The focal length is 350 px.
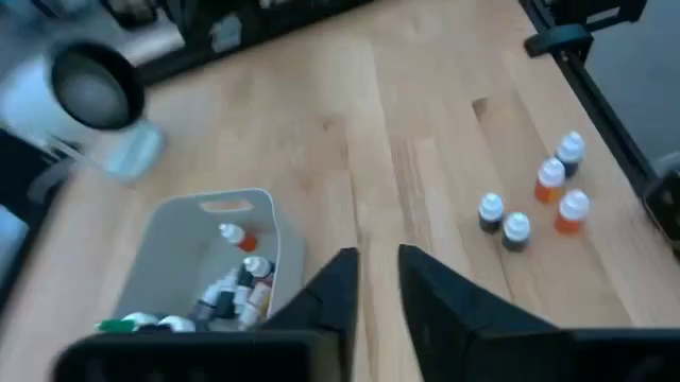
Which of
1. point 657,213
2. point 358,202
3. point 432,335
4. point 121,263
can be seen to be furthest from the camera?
point 121,263

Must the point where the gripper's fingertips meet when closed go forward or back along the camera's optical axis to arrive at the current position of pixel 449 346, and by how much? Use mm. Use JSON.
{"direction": "back", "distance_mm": 43}

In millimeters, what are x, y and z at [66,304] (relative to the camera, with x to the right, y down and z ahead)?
(-343, 136, 422)

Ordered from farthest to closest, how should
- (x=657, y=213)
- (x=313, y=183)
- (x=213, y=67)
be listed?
(x=213, y=67), (x=313, y=183), (x=657, y=213)

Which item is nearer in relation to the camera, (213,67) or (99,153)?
(99,153)

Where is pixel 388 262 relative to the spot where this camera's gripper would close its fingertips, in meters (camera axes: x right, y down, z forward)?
(0.032, 0.043, 0.207)

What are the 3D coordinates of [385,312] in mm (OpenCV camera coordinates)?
(36, 101, 295)

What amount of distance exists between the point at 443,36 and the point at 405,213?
25.8cm

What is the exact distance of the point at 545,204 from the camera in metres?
0.295

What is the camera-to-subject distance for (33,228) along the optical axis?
51.5 cm

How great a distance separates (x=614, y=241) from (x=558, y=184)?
0.063 metres

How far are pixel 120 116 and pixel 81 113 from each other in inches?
1.87

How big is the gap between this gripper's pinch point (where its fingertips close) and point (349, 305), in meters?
0.040

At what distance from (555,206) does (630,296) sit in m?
0.083

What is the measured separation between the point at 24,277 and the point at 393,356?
52.0 centimetres

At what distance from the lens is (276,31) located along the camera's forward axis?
559mm

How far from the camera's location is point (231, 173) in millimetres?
443

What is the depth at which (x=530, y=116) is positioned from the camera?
1.126 feet

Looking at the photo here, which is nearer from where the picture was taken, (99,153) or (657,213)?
(657,213)

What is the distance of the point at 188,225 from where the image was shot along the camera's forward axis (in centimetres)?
35.0

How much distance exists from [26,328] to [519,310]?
0.576 metres

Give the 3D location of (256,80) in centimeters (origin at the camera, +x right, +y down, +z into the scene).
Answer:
(-13.3, -17.7, 52.8)

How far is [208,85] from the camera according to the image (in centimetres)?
56.5

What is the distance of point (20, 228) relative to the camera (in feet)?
1.667

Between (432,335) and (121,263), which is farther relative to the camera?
(121,263)

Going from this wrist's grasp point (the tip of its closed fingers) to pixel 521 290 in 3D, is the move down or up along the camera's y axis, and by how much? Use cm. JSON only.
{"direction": "down", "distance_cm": 5.6}

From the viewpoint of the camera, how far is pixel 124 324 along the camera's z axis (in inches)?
9.50
